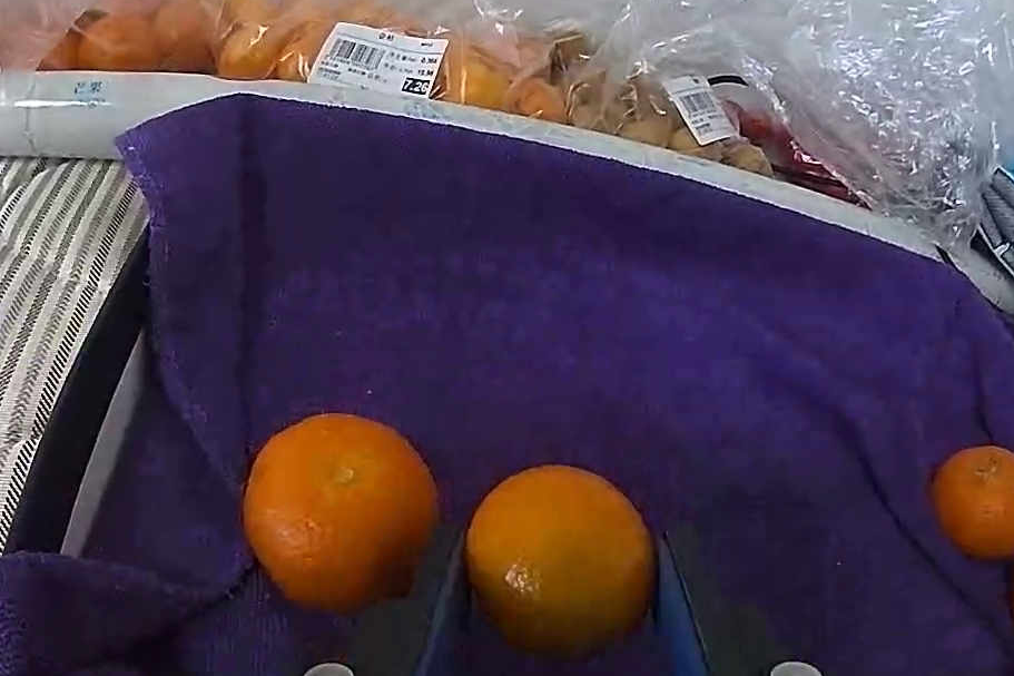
How far does the camera sit from the towel at <571, 327>?
=> 0.217 m.
Could you tell me the width of the orange at <560, 560>?
=> 0.031 m.
How much distance lies between the orange at <560, 560> and the towel at <571, 327>, point to point?
=> 0.119 m.
Range to the orange at <560, 560>?
=> 0.106 m.
